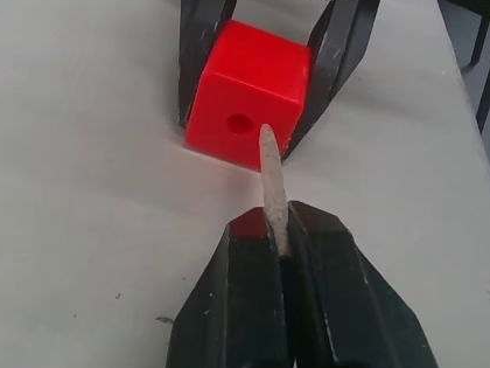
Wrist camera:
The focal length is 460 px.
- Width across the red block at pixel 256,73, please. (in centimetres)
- 2.8 cm
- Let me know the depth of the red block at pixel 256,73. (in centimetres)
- 12.4 cm
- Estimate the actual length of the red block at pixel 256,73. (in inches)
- 1.5 in
